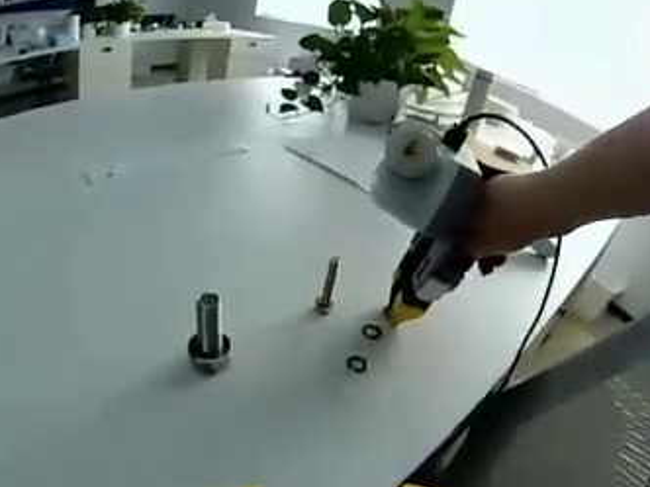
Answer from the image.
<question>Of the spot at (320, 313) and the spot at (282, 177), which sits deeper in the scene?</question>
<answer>The spot at (282, 177) is more distant.</answer>
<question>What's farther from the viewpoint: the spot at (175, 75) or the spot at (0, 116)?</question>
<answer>I think the spot at (175, 75).</answer>
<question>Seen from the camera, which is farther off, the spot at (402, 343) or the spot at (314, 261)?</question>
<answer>The spot at (314, 261) sits farther back.</answer>
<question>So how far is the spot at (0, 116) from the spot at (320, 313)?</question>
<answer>About 448 centimeters.</answer>
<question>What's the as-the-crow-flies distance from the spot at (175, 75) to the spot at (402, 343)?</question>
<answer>It comes to 521 centimeters.</answer>
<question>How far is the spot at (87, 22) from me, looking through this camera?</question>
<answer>About 279 centimeters from the camera.</answer>
